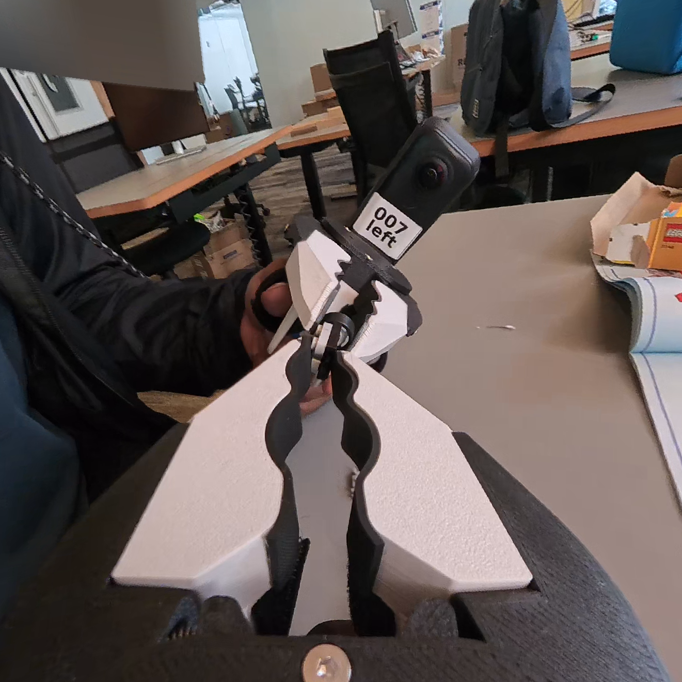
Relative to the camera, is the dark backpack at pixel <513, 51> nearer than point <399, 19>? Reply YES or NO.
YES.
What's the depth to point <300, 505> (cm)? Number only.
23.9
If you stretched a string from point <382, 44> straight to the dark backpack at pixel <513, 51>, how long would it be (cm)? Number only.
48.9
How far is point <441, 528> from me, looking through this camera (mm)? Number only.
70
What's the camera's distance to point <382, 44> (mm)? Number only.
1253
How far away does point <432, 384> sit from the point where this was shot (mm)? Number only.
310
